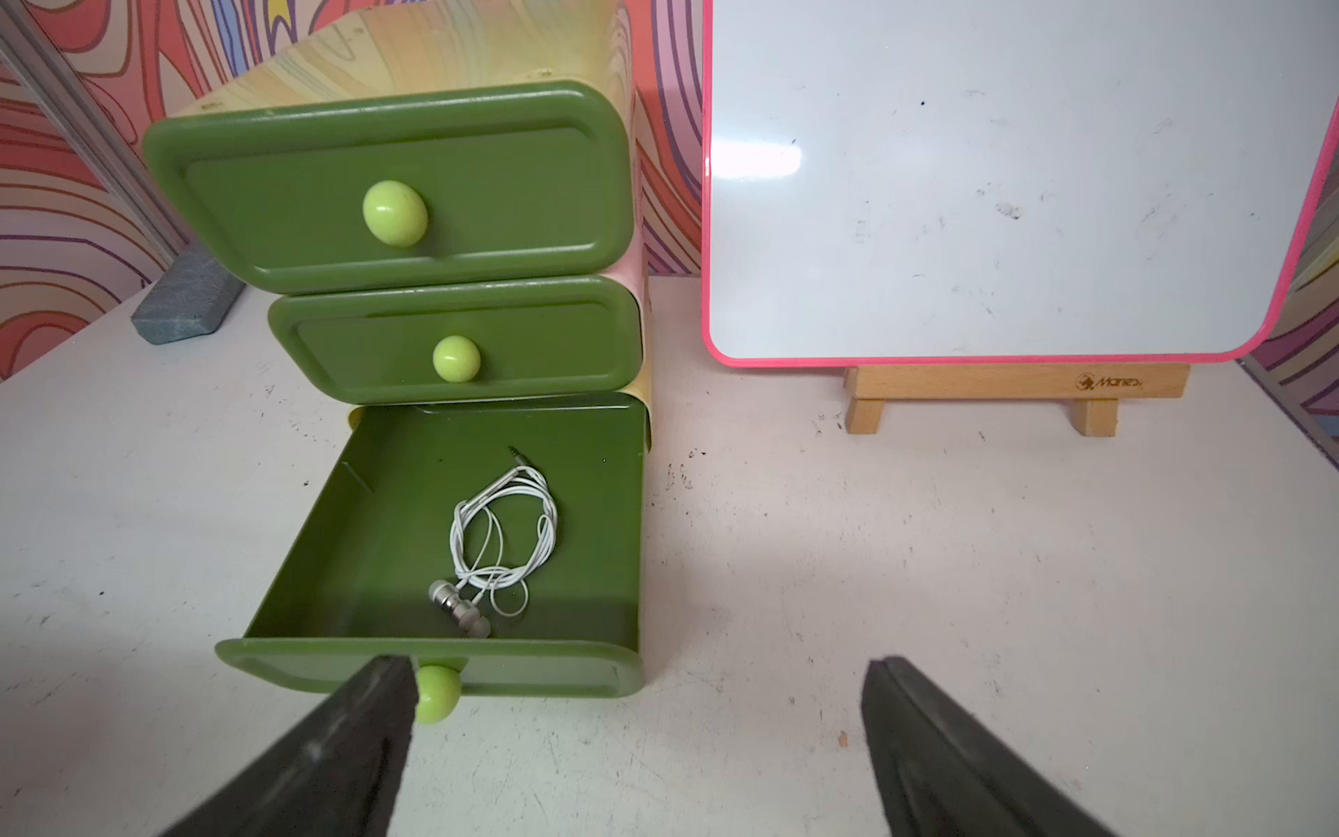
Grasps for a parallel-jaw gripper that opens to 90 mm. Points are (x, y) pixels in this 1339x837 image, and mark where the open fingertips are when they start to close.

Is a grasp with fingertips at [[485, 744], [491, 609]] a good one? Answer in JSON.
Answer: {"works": true}

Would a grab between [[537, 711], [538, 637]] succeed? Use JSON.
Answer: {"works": true}

